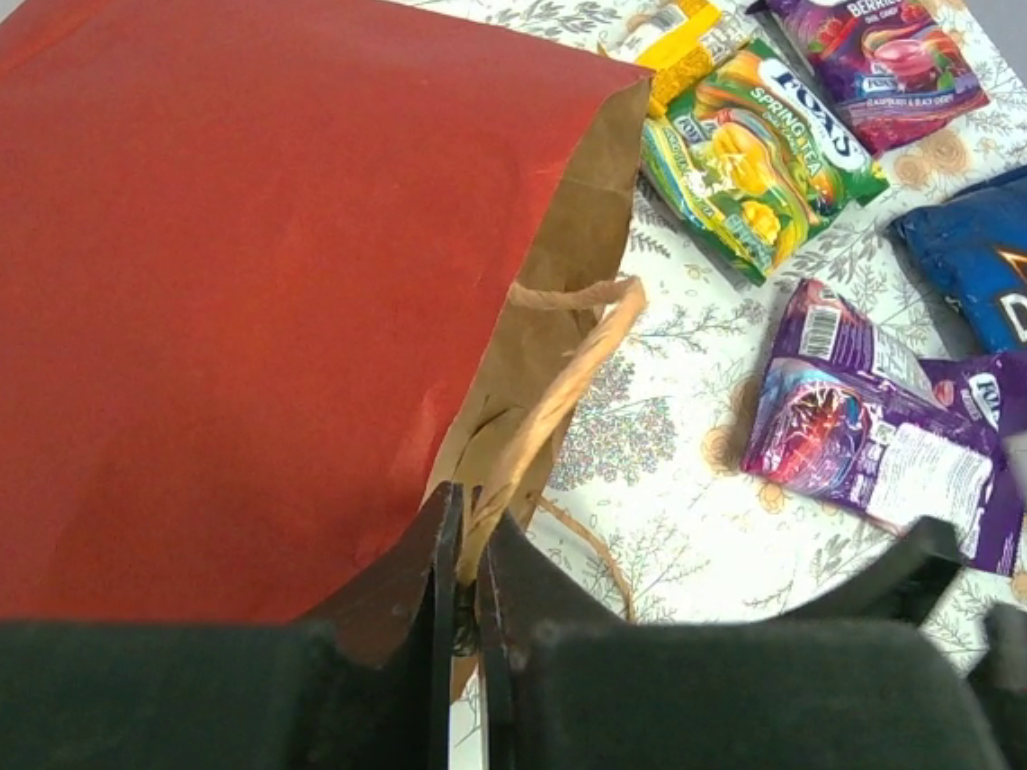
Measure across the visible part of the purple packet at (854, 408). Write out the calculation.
True span ~ 15.1 cm
Endpoints: (766, 376), (1006, 464)
Span in pixels = sqrt((1006 - 766)**2 + (464 - 376)**2) = 256 px
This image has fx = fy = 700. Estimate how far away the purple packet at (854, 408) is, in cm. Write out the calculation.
Depth = focal length * true span / span in pixels = 700 * 15.1 / 256 = 41.3 cm
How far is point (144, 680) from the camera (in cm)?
3.2
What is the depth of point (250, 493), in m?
0.156
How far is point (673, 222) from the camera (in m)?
0.451
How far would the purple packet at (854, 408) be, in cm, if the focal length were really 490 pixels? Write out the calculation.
Depth = focal length * true span / span in pixels = 490 * 15.1 / 256 = 28.9 cm
